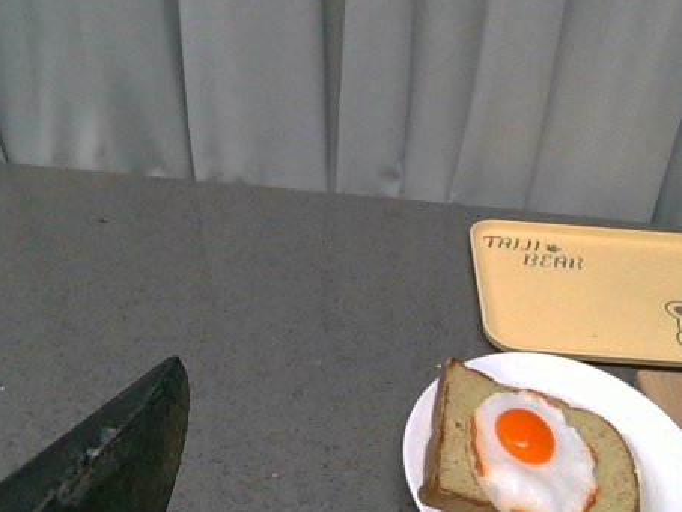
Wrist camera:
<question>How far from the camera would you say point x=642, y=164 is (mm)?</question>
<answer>691</answer>
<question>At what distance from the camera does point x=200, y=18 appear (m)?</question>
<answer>0.676</answer>
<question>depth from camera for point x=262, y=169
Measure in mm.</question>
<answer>773</answer>
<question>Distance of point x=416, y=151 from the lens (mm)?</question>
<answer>727</answer>
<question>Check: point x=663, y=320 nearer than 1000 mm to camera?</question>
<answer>yes</answer>
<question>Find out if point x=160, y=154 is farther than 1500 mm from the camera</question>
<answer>no</answer>
